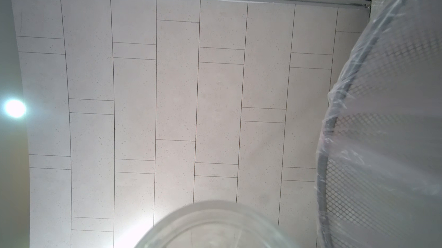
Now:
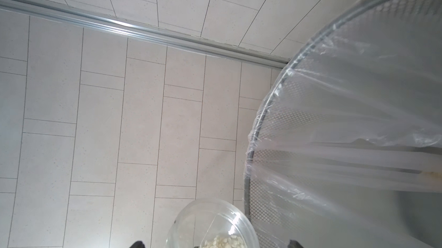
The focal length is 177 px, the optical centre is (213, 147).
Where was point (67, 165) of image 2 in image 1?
[110, 143]
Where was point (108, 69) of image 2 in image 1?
[138, 37]
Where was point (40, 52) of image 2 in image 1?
[74, 27]
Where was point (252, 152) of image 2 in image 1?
[335, 119]
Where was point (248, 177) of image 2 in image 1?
[323, 154]
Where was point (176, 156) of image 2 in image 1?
[216, 131]
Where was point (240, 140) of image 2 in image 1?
[291, 109]
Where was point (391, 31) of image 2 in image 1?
out of view
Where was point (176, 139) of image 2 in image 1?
[215, 111]
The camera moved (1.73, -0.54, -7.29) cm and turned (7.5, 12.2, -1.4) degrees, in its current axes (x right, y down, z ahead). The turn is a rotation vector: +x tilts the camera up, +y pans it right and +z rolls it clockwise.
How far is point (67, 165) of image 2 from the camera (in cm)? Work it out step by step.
Match in image 1: (110, 143)
Lens distortion: small
Corrected for the turn = (110, 143) rotated by (-7.5, -12.2, 1.4) degrees = (50, 164)
Shift in x = 50 - 67 = -17 px
Pixels from centre = 50 - 213 = -163 px
Depth = (focal length * move right - pixels from centre * move ahead) / shift = (177 * 1.73 - (-163) * (-7.29)) / (-17) = (306.21 - 1188.27) / (-17) = -882.06 / (-17) = 51.9 cm
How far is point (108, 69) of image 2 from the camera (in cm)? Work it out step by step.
Match in image 1: (138, 37)
Lens distortion: small, but non-square pixels can throw off triangulation
Depth ≈ 55.7 cm
